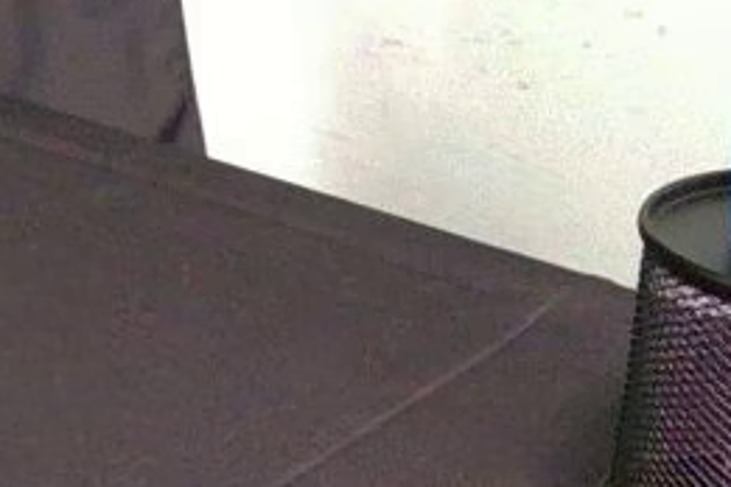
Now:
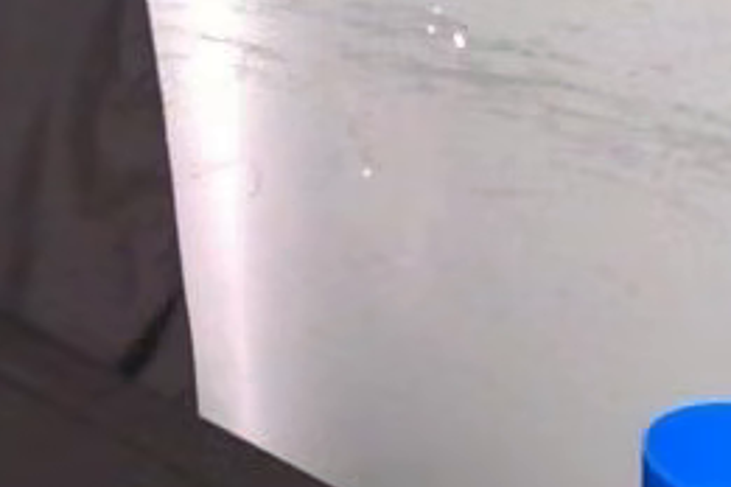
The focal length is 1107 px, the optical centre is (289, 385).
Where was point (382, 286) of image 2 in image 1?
[398, 72]
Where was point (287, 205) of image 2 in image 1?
[295, 0]
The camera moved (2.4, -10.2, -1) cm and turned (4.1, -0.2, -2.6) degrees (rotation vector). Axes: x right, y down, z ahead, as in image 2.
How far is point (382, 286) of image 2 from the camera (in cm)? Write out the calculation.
Match in image 1: (398, 72)
Lens distortion: small
With the camera's turn undone = (398, 72) rotated by (-4.1, 0.2, 2.6) degrees = (412, 161)
Shift in y = 161 - 286 = -125 px
Pixels from centre = 161 - 385 = -224 px
Depth = (focal length · move down - pixels from centre · move ahead) / shift = (1107 · (-10.2) - (-224) · (-1)) / (-125) = (-11291.4 - 224) / (-125) = -11515.4 / (-125) = 92.1 cm
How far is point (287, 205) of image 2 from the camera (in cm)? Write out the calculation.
Match in image 1: (295, 0)
Lens distortion: small
With the camera's turn undone = (295, 0) rotated by (-4.1, 0.2, 2.6) degrees = (314, 87)
Shift in y = 87 - 205 = -118 px
Pixels from centre = 87 - 385 = -298 px
Depth = (focal length · move down - pixels from centre · move ahead) / shift = (1107 · (-10.2) - (-298) · (-1)) / (-118) = (-11291.4 - 298) / (-118) = -11589.4 / (-118) = 98.2 cm
